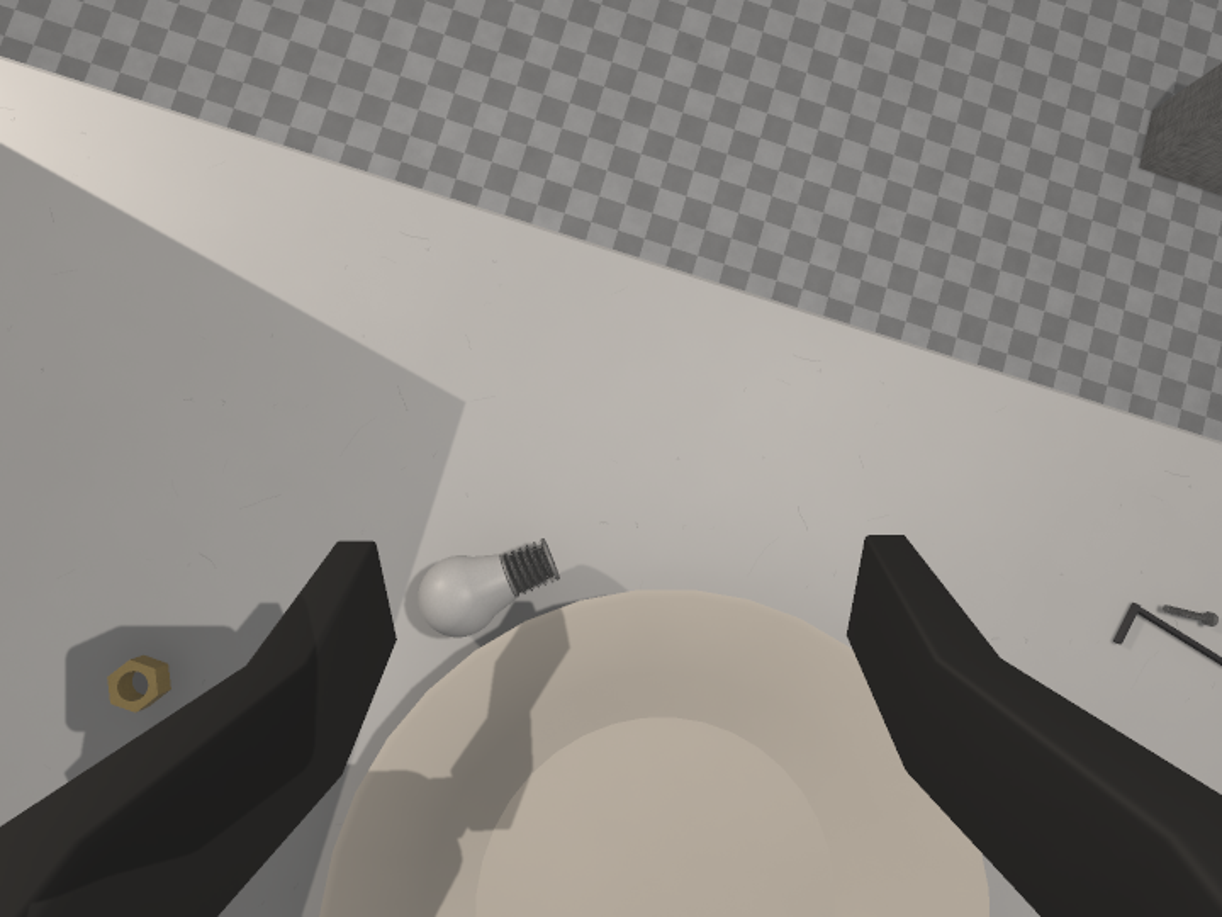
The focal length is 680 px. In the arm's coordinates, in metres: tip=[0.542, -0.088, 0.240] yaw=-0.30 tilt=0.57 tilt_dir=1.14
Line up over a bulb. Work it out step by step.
Bulb: at (481, 588)
Going straight down, the gripper lands at: (587, 548)
Gap right in the picture ≈ -0.037 m
Gap up in the picture ≈ -0.012 m
Picture right, in the arm's axes = (cos(yaw), sin(yaw)) = (cos(-0.30), sin(-0.30)) = (0.955, -0.296)
Picture up, in the arm's axes = (-sin(yaw), cos(yaw)) = (0.296, 0.955)
Move = gap right × picture right + gap up × picture up = -0.037 × (0.955, -0.296) + (-0.012) × (0.296, 0.955) = (-0.039, -0.001) m
Goal = tip + move = (0.542, -0.088) + (-0.039, -0.001) = (0.503, -0.089) m
Length of the move = √((-0.039)² + (-0.001)²) = 0.039 m
Lined up already (within 0.02 m)? 0.039 ≥ 0.02, so no
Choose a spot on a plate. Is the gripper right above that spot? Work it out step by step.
Plate: at (650, 780)
Going straight down, the gripper lands at: (587, 548)
Gap right in the picture ≈ 0.022 m
Gap up in the picture ≈ -0.086 m
Picture right, in the arm's axes = (cos(yaw), sin(yaw)) = (cos(-0.30), sin(-0.30)) = (0.955, -0.296)
Picture up, in the arm's axes = (-sin(yaw), cos(yaw)) = (0.296, 0.955)
Move = gap right × picture right + gap up × picture up = 0.022 × (0.955, -0.296) + (-0.086) × (0.296, 0.955) = (-0.004, -0.089) m
Goal = tip + move = (0.542, -0.088) + (-0.004, -0.089) = (0.538, -0.177) m
Length of the move = √((-0.004)² + (-0.089)²) = 0.089 m
Lined up (within 0.02 m)? 0.089 ≥ 0.02, so no
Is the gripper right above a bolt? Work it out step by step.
Bolt: at (1204, 617)
Going straight down, the gripper lands at: (587, 548)
Gap right in the picture ≈ 0.247 m
Gap up in the picture ≈ -0.031 m
Picture right, in the arm's axes = (cos(yaw), sin(yaw)) = (cos(-0.30), sin(-0.30)) = (0.955, -0.296)
Picture up, in the arm's axes = (-sin(yaw), cos(yaw)) = (0.296, 0.955)
Move = gap right × picture right + gap up × picture up = 0.247 × (0.955, -0.296) + (-0.031) × (0.296, 0.955) = (0.227, -0.103) m
Goal = tip + move = (0.542, -0.088) + (0.227, -0.103) = (0.769, -0.191) m
Length of the move = √(0.227² + (-0.103)²) = 0.249 m
Lined up (within 0.02 m)? 0.249 ≥ 0.02, so no
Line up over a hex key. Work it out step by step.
Hex key: at (1163, 625)
Going straight down, the gripper lands at: (587, 548)
Gap right in the picture ≈ 0.232 m
Gap up in the picture ≈ -0.035 m
Picture right, in the arm's axes = (cos(yaw), sin(yaw)) = (cos(-0.30), sin(-0.30)) = (0.955, -0.296)
Picture up, in the arm's axes = (-sin(yaw), cos(yaw)) = (0.296, 0.955)
Move = gap right × picture right + gap up × picture up = 0.232 × (0.955, -0.296) + (-0.035) × (0.296, 0.955) = (0.211, -0.102) m
Goal = tip + move = (0.542, -0.088) + (0.211, -0.102) = (0.753, -0.190) m
Length of the move = √(0.211² + (-0.102)²) = 0.234 m
Lined up already (within 0.02 m)? 0.234 ≥ 0.02, so no
